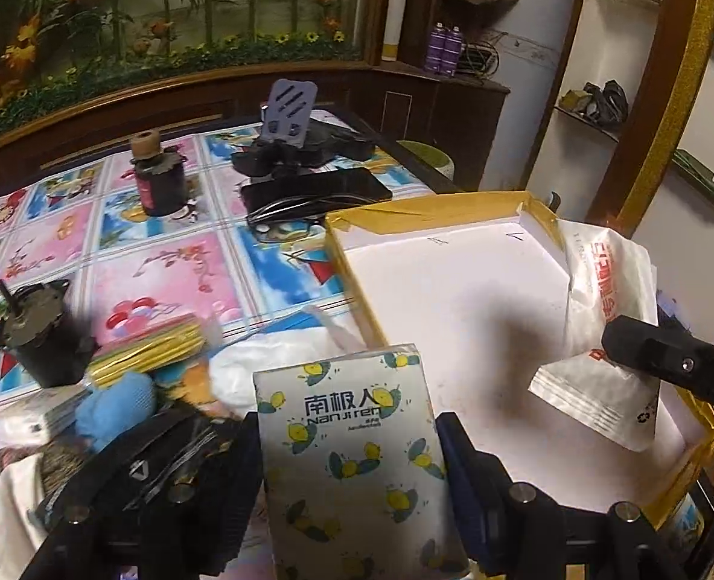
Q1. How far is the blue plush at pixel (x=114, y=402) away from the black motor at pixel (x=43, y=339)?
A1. 77 millimetres

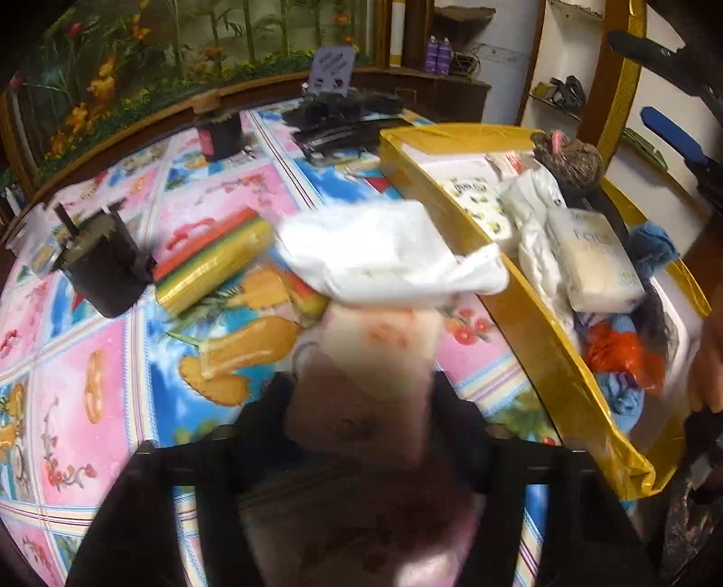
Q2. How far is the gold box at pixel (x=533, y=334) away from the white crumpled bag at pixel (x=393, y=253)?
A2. 79 millimetres

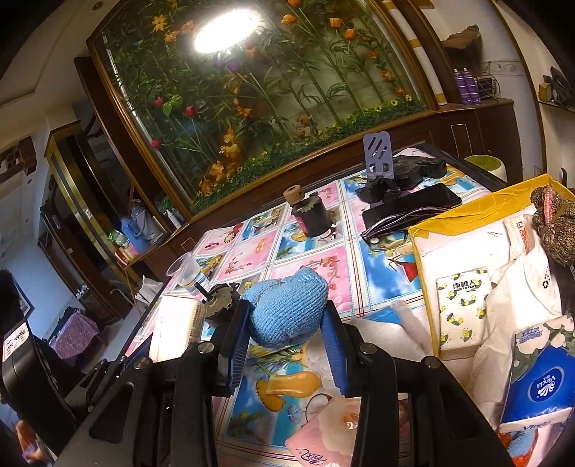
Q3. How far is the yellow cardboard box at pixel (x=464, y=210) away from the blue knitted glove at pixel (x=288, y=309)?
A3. 226 millimetres

